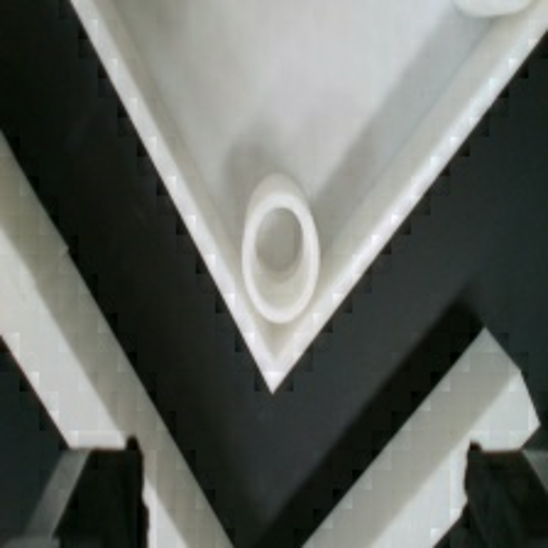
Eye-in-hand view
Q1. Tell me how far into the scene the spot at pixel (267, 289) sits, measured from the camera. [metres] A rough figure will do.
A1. It's 0.18 metres away.

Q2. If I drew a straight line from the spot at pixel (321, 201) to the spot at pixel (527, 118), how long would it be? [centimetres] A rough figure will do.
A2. Estimated: 10 centimetres.

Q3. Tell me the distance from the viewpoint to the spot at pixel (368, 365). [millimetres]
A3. 204 millimetres or so.

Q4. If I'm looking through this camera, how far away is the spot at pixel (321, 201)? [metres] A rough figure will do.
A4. The spot at pixel (321, 201) sits about 0.19 metres away.

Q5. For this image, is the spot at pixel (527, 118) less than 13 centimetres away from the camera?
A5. no

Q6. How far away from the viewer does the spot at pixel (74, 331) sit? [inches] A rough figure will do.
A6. About 7 inches from the camera.

